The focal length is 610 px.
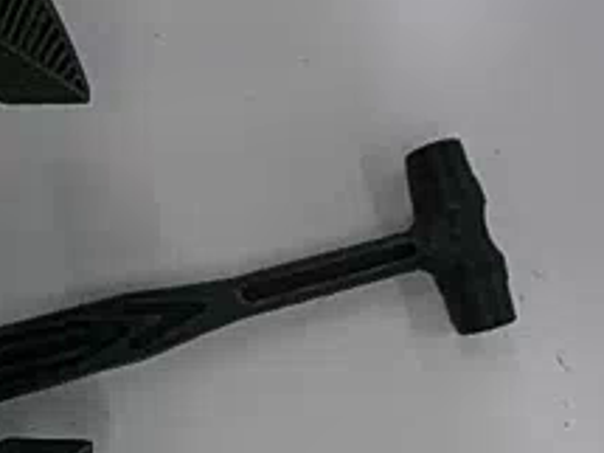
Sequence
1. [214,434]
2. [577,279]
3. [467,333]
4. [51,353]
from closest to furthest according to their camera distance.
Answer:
[51,353] → [214,434] → [467,333] → [577,279]

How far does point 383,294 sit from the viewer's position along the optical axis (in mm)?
228

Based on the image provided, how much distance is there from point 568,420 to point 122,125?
8.08 inches

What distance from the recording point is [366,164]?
9.40 inches

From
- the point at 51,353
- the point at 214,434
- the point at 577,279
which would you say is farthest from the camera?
the point at 577,279

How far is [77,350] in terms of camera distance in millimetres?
176

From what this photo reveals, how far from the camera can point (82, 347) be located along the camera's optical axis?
17.7 centimetres

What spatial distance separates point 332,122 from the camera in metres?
0.239

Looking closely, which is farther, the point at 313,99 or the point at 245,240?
the point at 313,99

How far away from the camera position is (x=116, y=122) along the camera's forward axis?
213 millimetres

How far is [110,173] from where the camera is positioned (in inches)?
8.19

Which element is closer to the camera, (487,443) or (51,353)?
(51,353)

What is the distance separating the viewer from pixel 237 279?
19.9cm

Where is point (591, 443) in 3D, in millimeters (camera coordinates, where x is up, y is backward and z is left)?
(-88, -240, -118)

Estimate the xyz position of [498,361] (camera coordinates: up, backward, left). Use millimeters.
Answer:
(-53, -236, -77)

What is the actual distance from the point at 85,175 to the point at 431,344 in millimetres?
138

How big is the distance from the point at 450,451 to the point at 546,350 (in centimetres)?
6.0

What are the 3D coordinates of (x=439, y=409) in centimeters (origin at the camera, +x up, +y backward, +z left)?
(-6.9, -22.4, -5.2)

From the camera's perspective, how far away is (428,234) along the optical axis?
0.218m

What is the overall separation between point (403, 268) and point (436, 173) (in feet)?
0.122

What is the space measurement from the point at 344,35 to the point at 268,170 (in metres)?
0.068

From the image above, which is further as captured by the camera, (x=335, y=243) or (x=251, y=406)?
(x=335, y=243)

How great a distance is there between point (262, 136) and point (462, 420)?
130mm
